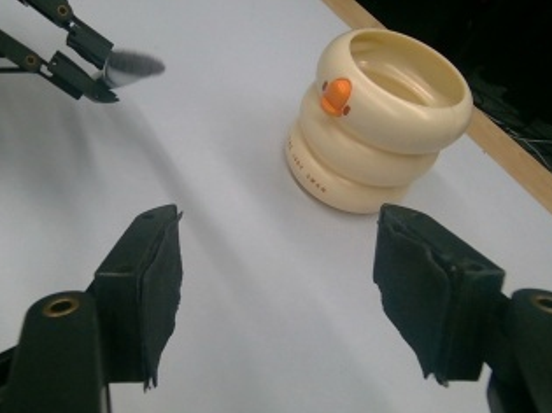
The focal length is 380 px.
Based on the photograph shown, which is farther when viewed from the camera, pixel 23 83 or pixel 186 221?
pixel 23 83

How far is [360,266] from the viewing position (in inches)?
10.65

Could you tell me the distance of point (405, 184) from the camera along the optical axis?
0.28m

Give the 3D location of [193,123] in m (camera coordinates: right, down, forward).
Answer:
(-0.067, -0.068, 0.306)

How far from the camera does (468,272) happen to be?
7.0 centimetres

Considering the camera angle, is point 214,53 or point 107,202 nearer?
point 107,202

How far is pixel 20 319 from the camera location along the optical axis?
0.608 ft

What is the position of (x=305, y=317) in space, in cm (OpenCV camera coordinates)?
(1.8, 6.8, 23.5)

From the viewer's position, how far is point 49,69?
199 millimetres

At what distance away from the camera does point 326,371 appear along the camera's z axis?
220 mm

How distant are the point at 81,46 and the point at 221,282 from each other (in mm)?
161

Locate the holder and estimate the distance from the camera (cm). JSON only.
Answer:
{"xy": [377, 121], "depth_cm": 22.5}

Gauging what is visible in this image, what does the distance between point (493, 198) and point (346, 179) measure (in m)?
0.17

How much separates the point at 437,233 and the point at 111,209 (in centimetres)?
20.8

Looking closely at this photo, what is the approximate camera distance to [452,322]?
7.3cm

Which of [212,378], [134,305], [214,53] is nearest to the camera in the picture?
[134,305]

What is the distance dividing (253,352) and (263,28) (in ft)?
1.16

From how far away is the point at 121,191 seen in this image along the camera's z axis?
0.25 metres
